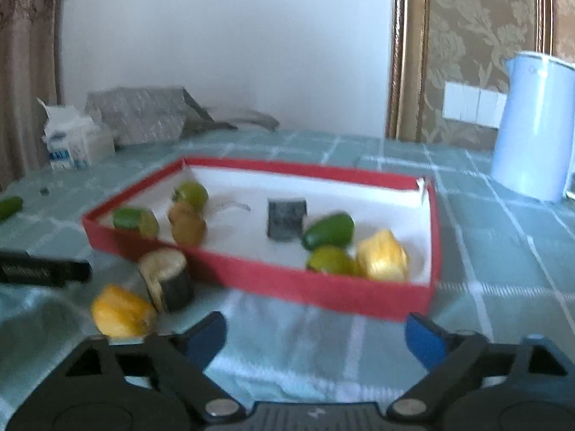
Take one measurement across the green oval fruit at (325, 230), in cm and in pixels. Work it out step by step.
Actual span ≈ 4.1 cm
Edges: (304, 233), (354, 228)
Span in the image = √((354 - 304)² + (233 - 228)²) = 50 px
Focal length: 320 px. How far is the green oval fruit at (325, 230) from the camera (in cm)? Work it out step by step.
Depth = focal length · actual span / span in the image = 320 · 4.1 / 50 = 26.2 cm
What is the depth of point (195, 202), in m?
0.310
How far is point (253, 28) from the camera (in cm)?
72.7
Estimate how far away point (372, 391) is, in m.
0.159
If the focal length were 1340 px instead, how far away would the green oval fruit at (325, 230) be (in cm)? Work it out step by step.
Depth = focal length · actual span / span in the image = 1340 · 4.1 / 50 = 109.9 cm
